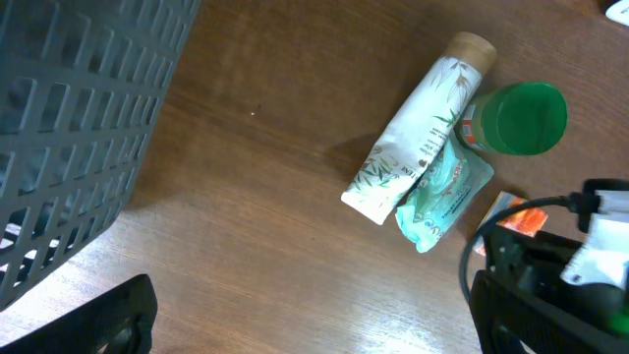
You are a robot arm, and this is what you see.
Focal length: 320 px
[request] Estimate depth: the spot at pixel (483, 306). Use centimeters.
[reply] 9 centimeters
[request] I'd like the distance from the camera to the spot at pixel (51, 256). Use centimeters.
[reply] 23 centimeters
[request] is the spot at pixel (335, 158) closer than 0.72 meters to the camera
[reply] yep
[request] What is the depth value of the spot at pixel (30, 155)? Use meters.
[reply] 0.16 meters
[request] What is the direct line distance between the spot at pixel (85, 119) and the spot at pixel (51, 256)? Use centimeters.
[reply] 11 centimeters
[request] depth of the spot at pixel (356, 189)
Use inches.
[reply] 13 inches
